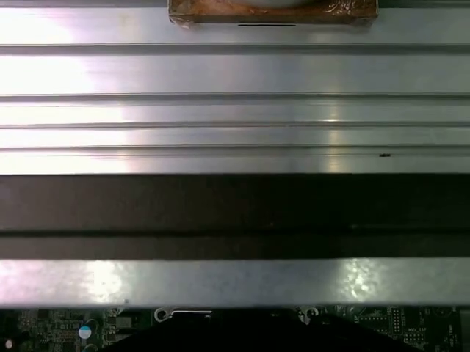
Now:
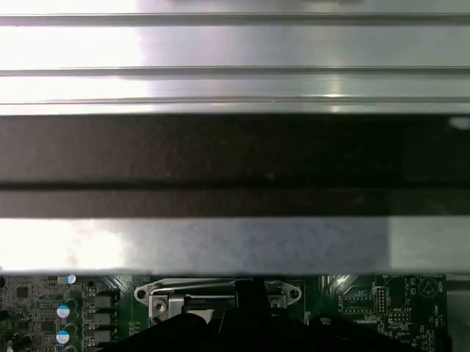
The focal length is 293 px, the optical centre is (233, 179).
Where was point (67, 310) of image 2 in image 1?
[89, 331]
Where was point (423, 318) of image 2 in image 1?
[438, 339]
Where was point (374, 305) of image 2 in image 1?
[389, 325]
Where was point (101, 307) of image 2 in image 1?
[122, 328]
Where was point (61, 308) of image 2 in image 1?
[82, 329]
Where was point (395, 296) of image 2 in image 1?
[409, 316]
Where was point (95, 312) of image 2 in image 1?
[115, 332]
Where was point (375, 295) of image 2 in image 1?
[390, 315]
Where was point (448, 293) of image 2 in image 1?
[462, 313]
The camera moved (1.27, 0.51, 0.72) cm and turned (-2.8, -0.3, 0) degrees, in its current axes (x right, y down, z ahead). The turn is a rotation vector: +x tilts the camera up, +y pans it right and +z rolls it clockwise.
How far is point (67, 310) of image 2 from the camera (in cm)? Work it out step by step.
Same point in image 1: (89, 331)
Lens distortion: small
With the camera's turn undone = (89, 331) rotated by (2.8, 0.3, 0) degrees = (94, 313)
Disparity in x = 94 - 67 = 27 px
Pixels from centre = 94 - 233 = -139 px
Depth = (focal length · move right - pixels from centre · move ahead) / disparity = (293 · 1.27 - (-139) · 0.72) / 27 = (372.11 - (-100.08)) / 27 = 472.19 / 27 = 17.5 cm
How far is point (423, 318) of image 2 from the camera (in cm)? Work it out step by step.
Same point in image 1: (438, 339)
Lens distortion: small
With the camera's turn undone = (438, 339) rotated by (2.8, 0.3, 0) degrees = (435, 321)
Disparity in x = 435 - 423 = 12 px
Pixels from centre = 435 - 233 = 202 px
Depth = (focal length · move right - pixels from centre · move ahead) / disparity = (293 · 1.27 - 202 · 0.72) / 12 = (372.11 - 145.44) / 12 = 226.67 / 12 = 18.9 cm
